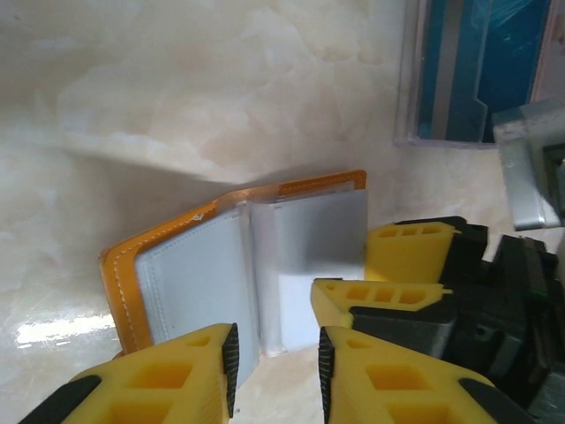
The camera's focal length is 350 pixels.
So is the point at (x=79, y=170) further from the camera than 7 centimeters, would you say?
yes

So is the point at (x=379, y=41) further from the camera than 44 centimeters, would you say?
no

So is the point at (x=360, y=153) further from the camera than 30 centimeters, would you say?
no

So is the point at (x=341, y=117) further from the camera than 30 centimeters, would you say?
no

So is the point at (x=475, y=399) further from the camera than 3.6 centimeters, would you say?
yes

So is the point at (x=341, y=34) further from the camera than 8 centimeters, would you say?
yes

